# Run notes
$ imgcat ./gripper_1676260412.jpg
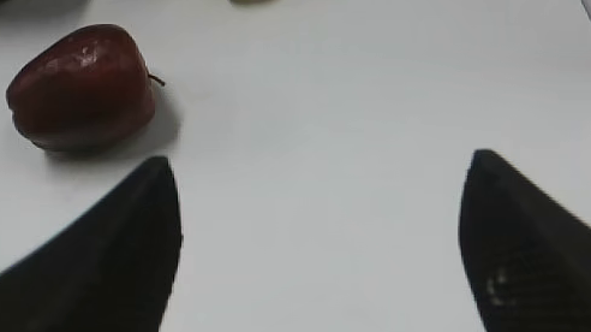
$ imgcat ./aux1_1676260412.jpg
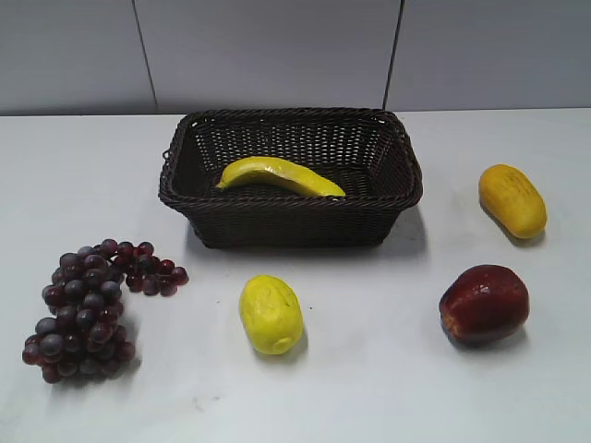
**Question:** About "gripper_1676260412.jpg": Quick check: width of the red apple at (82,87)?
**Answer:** Maybe 0.083m.

